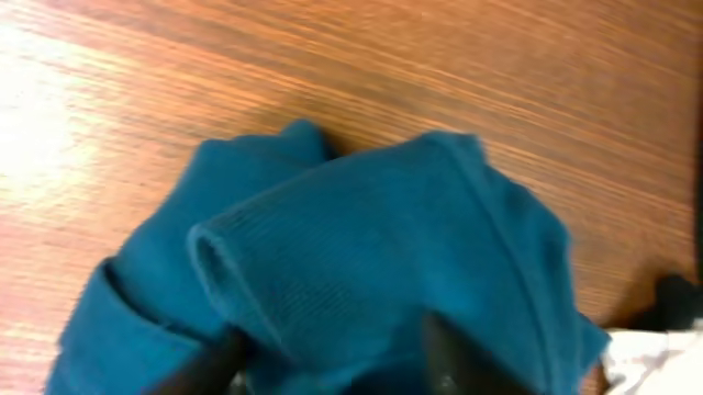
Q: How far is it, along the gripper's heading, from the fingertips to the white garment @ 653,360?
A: About 0.074 metres
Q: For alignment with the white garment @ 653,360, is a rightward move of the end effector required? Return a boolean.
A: True
